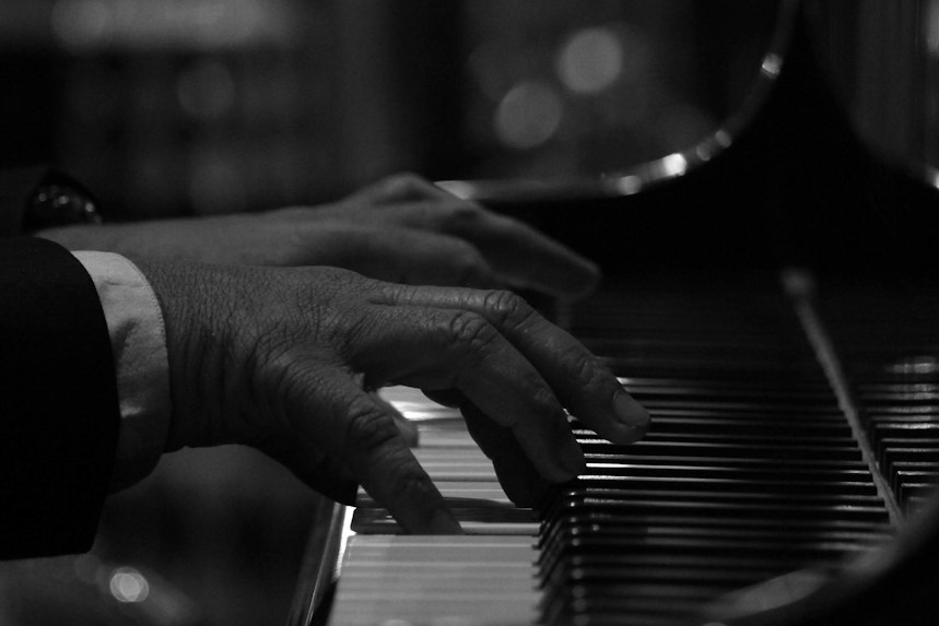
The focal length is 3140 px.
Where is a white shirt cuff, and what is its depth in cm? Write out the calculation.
Pixel: (133, 362)
Edge pixels: (118, 254), (148, 473)
Apparent span = √((148 - 118)² + (473 - 254)²) = 221 px
True span ≈ 8.0 cm
Depth = focal length · true span / apparent span = 3140 · 8.0 / 221 = 113.7 cm
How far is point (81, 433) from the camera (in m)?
1.123
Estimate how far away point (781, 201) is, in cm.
156.1
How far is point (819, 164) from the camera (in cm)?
151.2
